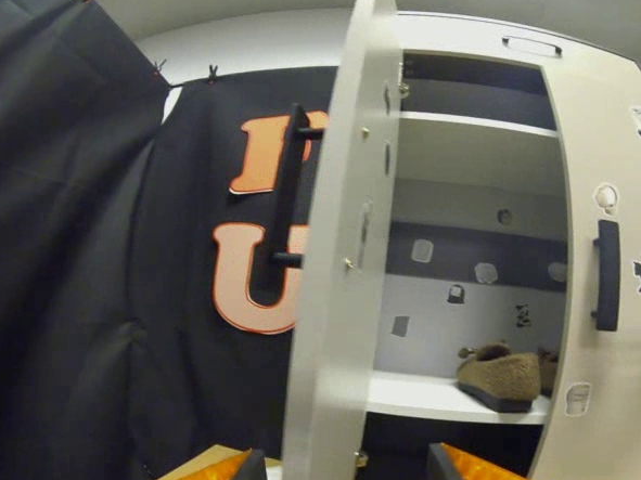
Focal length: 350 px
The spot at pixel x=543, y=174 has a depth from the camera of 560 mm.
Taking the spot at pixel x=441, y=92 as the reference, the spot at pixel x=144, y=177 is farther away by 344 mm.
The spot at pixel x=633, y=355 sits 283 mm from the camera.
